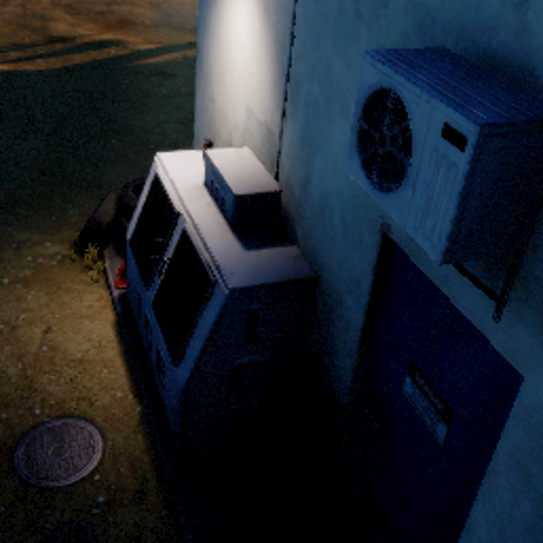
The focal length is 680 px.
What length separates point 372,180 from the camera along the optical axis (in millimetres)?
2843

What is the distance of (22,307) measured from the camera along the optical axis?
6.38 meters

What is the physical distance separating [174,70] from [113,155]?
3.79 m

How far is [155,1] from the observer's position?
642 inches

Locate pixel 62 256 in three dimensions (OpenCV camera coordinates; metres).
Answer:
(-2.25, -0.17, 7.12)

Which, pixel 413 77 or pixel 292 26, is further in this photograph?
pixel 292 26

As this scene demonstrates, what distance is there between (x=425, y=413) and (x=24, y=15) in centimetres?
1422

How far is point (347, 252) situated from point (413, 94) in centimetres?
168

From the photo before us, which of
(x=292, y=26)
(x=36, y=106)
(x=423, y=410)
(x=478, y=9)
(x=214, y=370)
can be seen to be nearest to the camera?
(x=478, y=9)

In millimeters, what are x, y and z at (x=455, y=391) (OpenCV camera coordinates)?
(882, 578, 3340)

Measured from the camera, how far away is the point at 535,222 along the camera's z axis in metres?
2.51

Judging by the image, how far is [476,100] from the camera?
233cm

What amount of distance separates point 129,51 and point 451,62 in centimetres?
1160

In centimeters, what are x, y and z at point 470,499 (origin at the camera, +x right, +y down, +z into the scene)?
(95, 110, 336)

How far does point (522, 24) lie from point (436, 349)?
1.61 meters

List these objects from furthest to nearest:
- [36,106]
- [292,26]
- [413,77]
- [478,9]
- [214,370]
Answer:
[36,106] → [214,370] → [292,26] → [478,9] → [413,77]

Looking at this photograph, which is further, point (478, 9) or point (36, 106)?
point (36, 106)

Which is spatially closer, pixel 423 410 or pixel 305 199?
pixel 423 410

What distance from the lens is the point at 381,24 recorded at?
132 inches

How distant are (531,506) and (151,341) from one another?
3.39m

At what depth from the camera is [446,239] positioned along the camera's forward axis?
239 centimetres

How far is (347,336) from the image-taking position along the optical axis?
13.8 feet

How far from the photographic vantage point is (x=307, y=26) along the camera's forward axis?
162 inches
